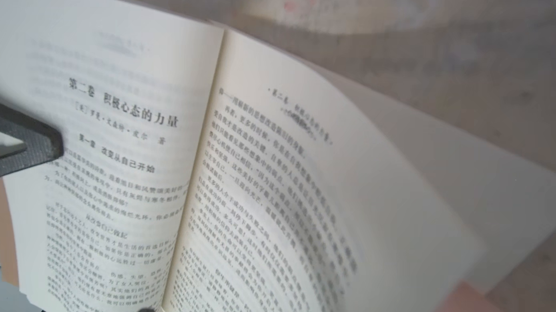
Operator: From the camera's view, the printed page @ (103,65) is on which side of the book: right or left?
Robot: Left
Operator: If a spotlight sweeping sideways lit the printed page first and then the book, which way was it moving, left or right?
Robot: Right
